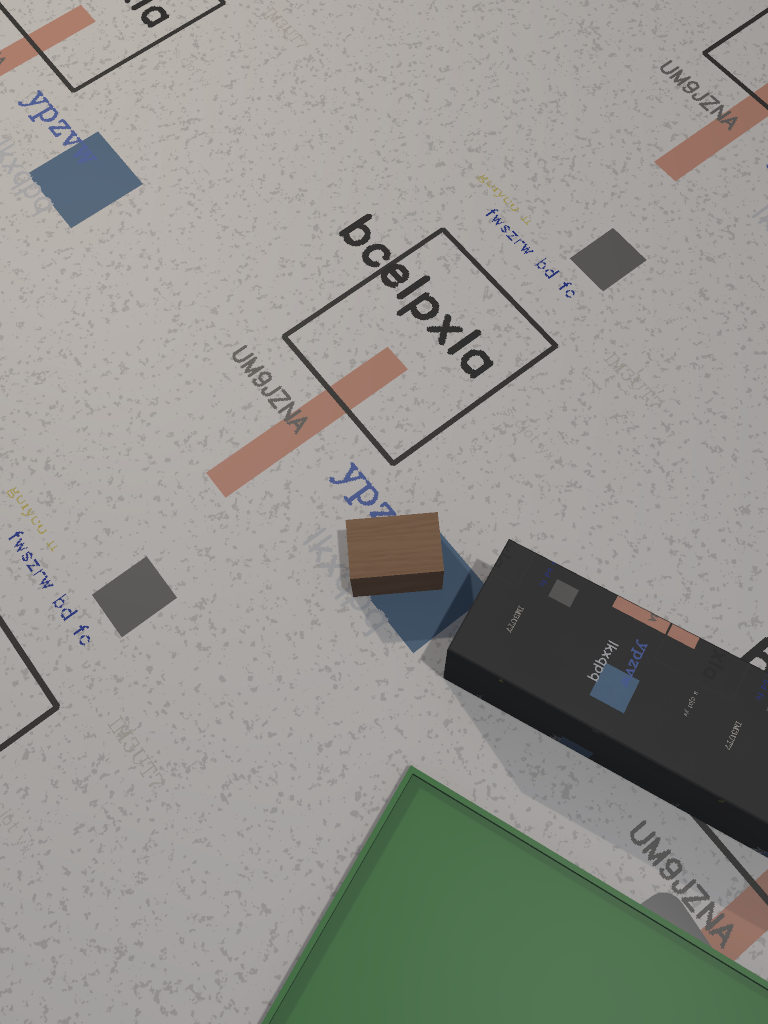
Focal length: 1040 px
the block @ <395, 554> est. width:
0.050 m
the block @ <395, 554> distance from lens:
0.554 m
